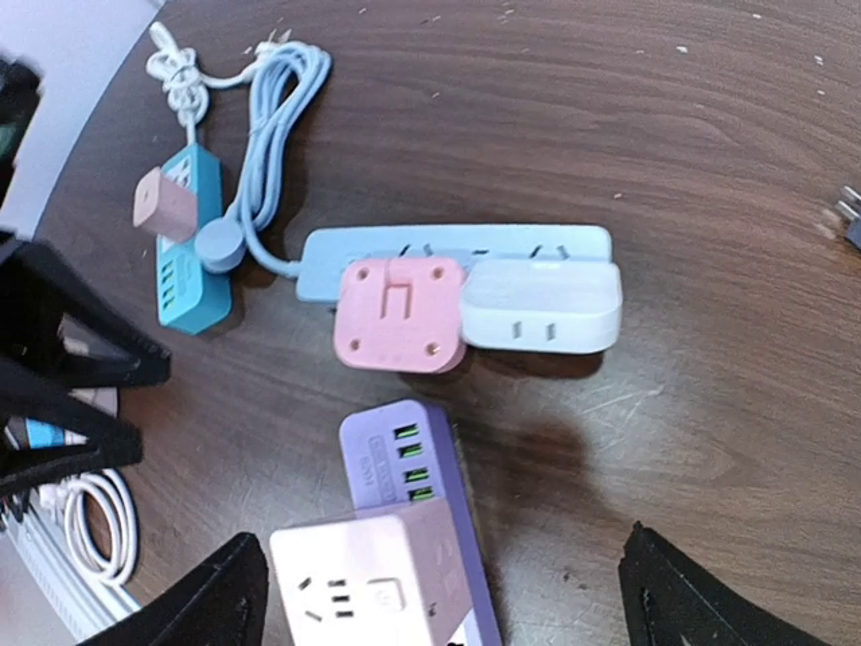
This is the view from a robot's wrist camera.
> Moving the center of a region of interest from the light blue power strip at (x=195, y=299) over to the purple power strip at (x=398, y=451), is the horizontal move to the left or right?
right
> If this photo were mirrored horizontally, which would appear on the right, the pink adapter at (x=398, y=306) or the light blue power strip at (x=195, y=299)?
the light blue power strip
